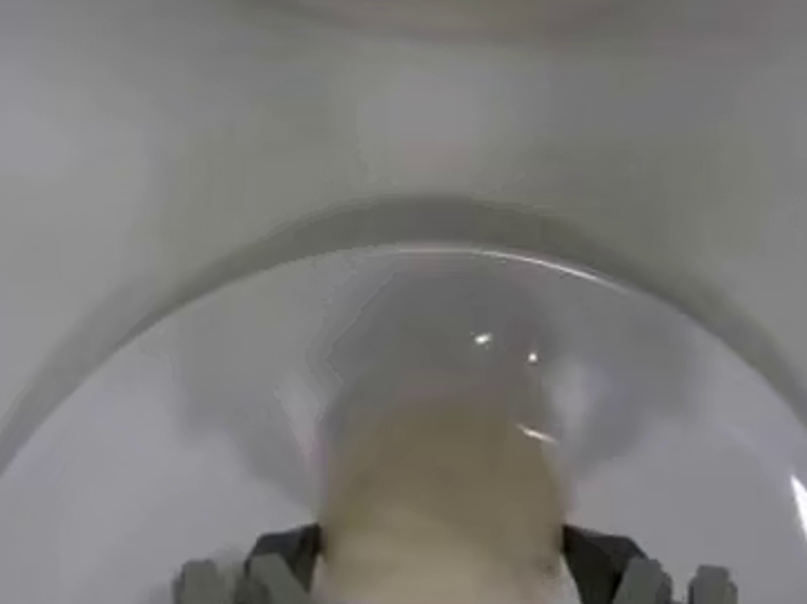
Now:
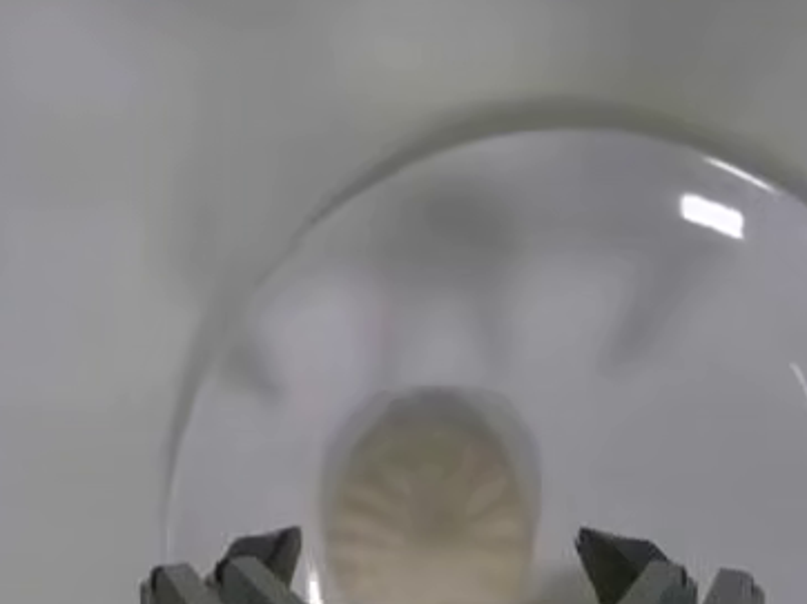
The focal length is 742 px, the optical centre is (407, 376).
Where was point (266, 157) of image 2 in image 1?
[56, 278]
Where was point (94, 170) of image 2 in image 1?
out of view
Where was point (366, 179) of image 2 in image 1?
[179, 301]
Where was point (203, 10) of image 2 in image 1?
out of view
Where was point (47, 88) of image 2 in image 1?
out of view
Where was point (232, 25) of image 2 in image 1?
[14, 122]
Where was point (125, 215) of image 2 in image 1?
out of view
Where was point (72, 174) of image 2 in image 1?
out of view
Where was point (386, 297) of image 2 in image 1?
[196, 450]
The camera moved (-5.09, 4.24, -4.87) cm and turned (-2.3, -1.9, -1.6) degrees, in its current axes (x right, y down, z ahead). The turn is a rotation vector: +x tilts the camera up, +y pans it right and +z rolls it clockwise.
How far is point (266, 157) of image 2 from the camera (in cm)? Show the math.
In image 1: (56, 278)
Lens distortion: small
Without the rotation = (56, 278) rotated by (2.3, 1.9, 1.6) degrees = (87, 240)
Shift in x = 87 - 266 = -179 px
Pixels from centre = 87 - 407 = -320 px
Depth = (focal length * move right - pixels from centre * move ahead) / shift = (742 * (-5.09) - (-320) * (-4.87)) / (-179) = (-3776.78 - 1558.4) / (-179) = -5335.18 / (-179) = 29.8 cm
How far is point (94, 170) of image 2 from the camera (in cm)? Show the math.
In image 1: out of view, so can't triangulate
Depth by eye: about 29.1 cm
